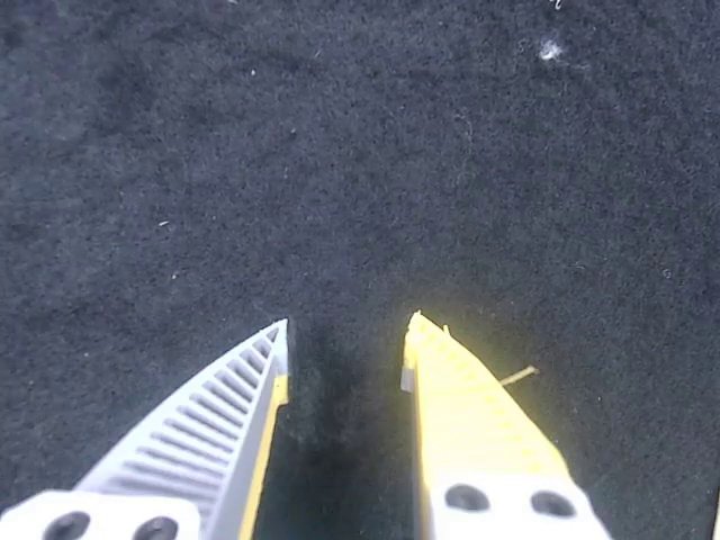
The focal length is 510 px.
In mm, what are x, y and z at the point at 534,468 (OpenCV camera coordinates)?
(29, 32, 83)

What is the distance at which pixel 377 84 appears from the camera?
156mm

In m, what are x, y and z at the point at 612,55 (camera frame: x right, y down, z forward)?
(0.088, -0.075, 0.178)

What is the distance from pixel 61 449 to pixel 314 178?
100 millimetres

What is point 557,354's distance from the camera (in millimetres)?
171

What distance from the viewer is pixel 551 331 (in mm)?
171

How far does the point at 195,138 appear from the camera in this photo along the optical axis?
0.143 m

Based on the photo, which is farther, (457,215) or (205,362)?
(457,215)

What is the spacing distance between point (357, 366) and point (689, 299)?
125mm

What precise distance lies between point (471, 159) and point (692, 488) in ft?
0.472

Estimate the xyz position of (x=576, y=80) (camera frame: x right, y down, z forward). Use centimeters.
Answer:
(7.4, -6.5, 17.4)

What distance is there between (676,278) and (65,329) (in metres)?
0.198

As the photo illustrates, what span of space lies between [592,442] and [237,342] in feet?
0.404

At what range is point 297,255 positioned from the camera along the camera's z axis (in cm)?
15.0

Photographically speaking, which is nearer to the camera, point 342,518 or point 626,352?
point 342,518

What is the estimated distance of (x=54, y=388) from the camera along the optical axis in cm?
13.3

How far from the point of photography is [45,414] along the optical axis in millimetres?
133

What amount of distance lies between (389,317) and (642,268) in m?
0.095

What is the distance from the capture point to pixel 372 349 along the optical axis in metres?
0.155

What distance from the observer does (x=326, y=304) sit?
0.152 meters

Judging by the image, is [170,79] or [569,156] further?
[569,156]
